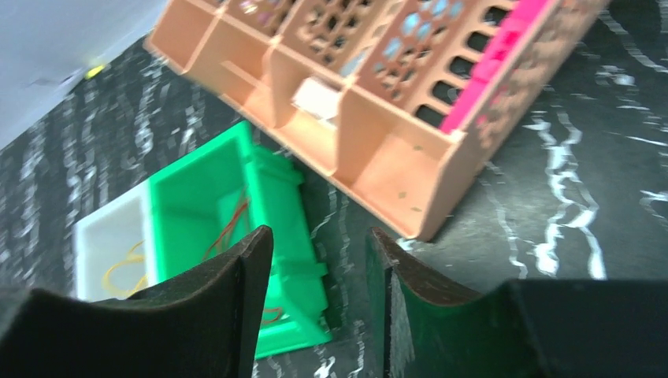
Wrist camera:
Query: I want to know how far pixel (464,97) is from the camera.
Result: About 26.3 cm from the camera.
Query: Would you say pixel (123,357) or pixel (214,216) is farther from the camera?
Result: Pixel (214,216) is farther.
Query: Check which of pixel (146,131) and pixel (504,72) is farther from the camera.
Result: Probably pixel (146,131).
